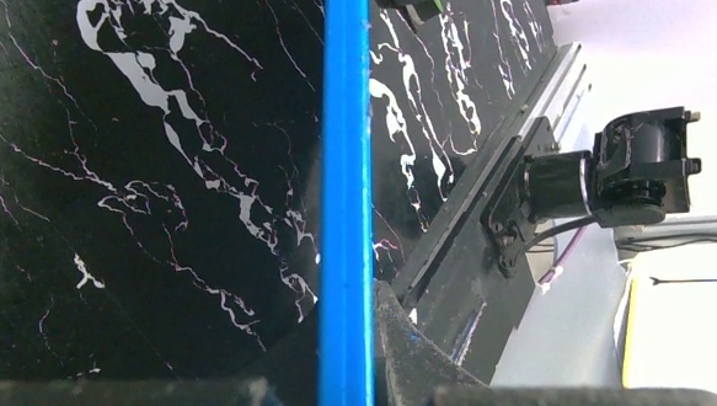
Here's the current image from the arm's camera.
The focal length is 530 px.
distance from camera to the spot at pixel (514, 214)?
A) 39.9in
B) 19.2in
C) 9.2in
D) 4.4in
B
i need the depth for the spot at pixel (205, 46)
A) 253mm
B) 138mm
A
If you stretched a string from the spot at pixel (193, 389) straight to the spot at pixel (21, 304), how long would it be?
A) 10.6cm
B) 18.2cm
B
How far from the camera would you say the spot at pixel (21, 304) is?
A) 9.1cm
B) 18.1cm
B
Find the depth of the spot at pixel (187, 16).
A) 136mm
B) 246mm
B
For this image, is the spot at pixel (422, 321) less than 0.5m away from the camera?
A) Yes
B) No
A
